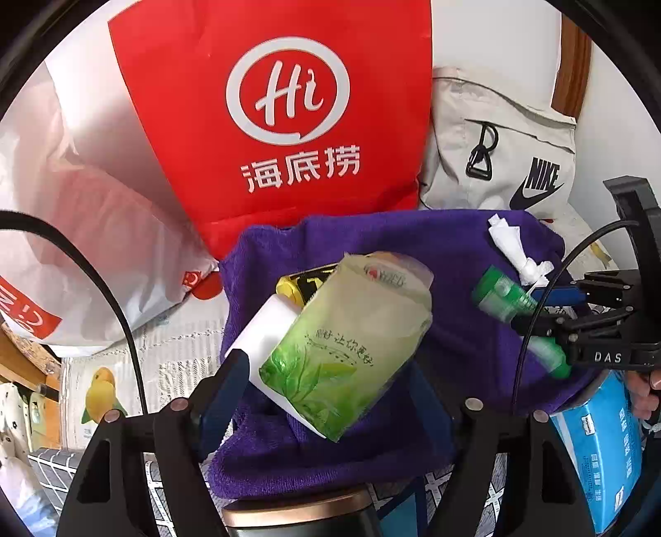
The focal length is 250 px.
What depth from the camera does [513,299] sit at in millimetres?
195

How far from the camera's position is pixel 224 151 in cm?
16.3

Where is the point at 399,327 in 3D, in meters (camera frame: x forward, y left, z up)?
(0.106, -0.032, -0.017)

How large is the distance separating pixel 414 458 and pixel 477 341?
11.5 centimetres

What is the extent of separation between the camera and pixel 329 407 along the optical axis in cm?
9.7

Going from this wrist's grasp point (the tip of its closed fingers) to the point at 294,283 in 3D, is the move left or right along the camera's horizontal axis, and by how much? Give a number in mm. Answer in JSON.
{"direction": "left", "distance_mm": 24}

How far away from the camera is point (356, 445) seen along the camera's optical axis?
0.14 m

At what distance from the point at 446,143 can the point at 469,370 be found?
0.22m

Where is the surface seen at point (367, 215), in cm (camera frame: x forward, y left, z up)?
(22.8, -3.9, 6.6)

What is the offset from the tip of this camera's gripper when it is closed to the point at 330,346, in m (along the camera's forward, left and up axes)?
(-0.027, -0.002, 0.010)

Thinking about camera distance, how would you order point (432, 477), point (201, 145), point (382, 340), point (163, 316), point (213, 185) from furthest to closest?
point (163, 316) → point (213, 185) → point (201, 145) → point (432, 477) → point (382, 340)

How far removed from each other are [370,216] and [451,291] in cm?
10.2

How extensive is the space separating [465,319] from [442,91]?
0.23m

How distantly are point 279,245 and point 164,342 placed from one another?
0.15 meters

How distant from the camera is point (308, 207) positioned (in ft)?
0.73

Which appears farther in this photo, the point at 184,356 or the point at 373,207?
the point at 373,207

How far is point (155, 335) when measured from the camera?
211 mm

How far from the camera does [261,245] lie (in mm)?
223

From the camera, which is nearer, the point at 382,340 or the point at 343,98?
the point at 382,340

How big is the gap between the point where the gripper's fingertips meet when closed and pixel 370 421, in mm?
70

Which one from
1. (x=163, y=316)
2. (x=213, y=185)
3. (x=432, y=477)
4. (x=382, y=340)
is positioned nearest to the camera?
(x=382, y=340)

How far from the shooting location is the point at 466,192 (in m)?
0.23

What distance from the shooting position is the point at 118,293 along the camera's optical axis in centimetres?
16.3

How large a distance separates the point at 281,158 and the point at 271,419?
0.19 meters

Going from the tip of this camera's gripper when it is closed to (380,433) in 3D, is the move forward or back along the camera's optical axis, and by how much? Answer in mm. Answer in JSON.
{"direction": "forward", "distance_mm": 19}

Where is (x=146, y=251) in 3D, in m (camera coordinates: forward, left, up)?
(0.183, 0.159, 0.031)

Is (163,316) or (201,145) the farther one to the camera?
(163,316)
